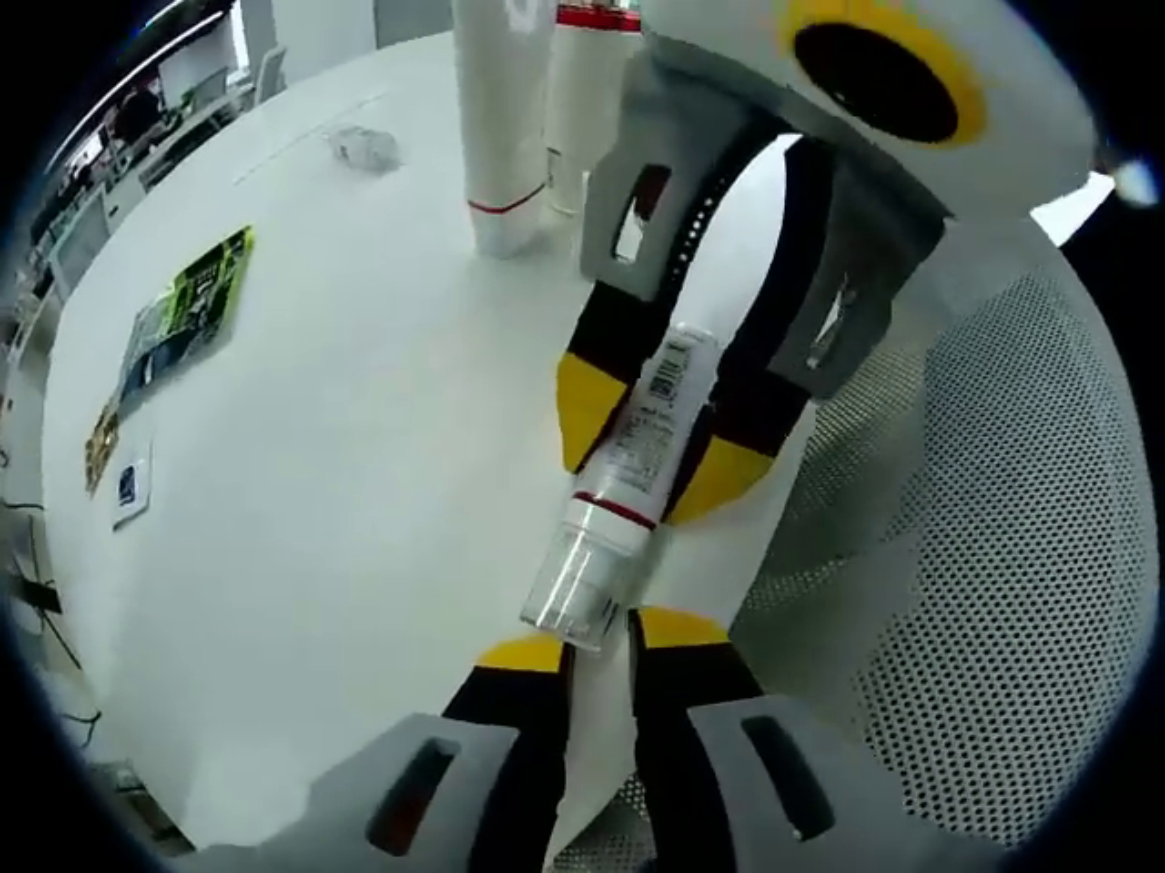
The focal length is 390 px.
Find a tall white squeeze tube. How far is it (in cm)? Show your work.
Position in the image: (625, 482)
Opposite edges: (586, 466), (667, 499)
Size in pixels = sqrt((667 - 586)^2 + (499 - 466)^2) = 87 px
Real size ≈ 2.8 cm
Depth = focal length * real size / size in pixels = 390 * 2.8 / 87 = 12.6 cm
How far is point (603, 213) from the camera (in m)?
0.084
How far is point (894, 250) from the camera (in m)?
0.064
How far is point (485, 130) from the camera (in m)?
0.114
